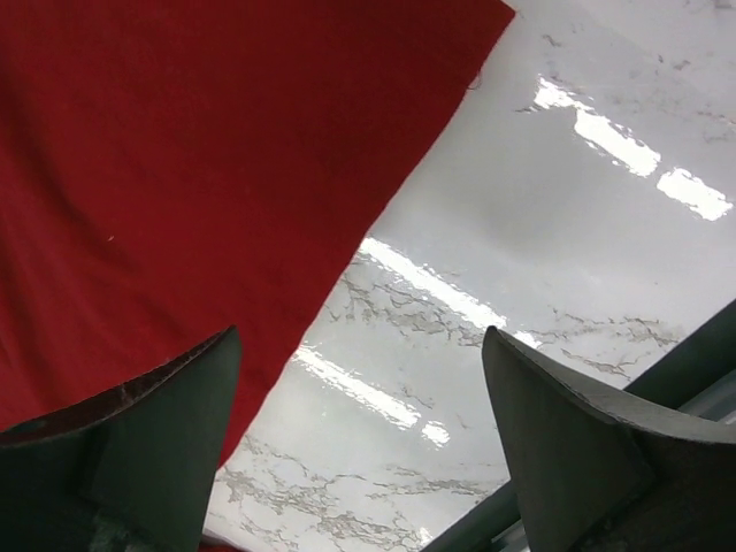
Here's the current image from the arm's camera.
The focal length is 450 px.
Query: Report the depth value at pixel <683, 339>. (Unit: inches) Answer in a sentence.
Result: The estimated depth of pixel <683, 339> from the camera is 7.0in.
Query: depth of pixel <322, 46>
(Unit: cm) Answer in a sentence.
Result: The range from the camera to pixel <322, 46> is 16.0cm.
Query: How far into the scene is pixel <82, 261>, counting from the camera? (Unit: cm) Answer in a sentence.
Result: Seen from the camera, pixel <82, 261> lies at a depth of 22.5cm.
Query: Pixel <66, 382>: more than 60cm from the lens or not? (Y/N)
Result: N
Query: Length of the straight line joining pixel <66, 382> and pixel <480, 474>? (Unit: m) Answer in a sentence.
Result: From pixel <66, 382> to pixel <480, 474> it is 0.245m.
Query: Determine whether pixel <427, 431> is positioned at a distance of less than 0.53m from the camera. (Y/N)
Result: Y
